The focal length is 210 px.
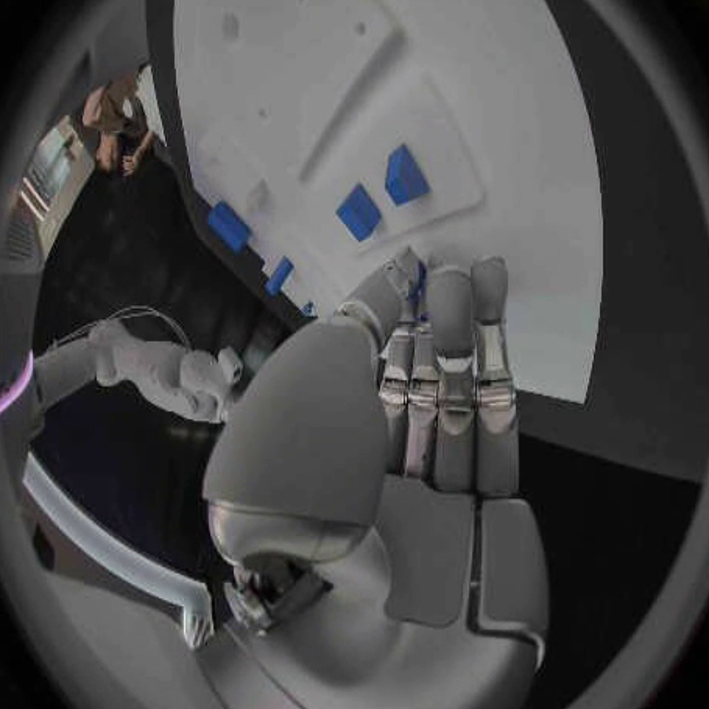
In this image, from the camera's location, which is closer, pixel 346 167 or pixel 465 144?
pixel 465 144

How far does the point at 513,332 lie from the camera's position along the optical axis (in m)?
0.130

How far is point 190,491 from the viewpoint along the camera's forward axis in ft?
3.569

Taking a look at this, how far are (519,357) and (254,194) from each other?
10.43 inches

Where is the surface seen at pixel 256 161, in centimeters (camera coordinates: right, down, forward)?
(-8.6, -13.3, 14.4)

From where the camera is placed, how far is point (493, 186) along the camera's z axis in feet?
0.233

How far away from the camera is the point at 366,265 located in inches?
7.17

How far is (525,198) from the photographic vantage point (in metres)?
0.064

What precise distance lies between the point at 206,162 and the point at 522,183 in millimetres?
277

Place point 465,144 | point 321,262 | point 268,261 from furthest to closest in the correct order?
point 268,261 → point 321,262 → point 465,144

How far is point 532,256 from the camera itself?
0.268 ft

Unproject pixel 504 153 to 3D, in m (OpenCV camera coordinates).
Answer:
(0.059, -0.064, 0.057)

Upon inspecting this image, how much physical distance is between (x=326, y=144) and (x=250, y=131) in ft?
0.243

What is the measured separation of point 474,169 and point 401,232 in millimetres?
54

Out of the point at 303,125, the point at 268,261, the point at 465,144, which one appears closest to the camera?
the point at 465,144

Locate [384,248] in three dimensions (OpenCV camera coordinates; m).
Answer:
(0.022, -0.064, 0.152)

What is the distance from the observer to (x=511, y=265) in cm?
9.5

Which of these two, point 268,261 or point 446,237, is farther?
point 268,261

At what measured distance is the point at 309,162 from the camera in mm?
116

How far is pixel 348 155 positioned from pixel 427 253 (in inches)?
2.73

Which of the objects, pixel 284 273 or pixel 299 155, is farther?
pixel 284 273

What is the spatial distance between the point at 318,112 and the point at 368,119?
2.8 centimetres

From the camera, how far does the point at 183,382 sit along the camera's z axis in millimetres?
338
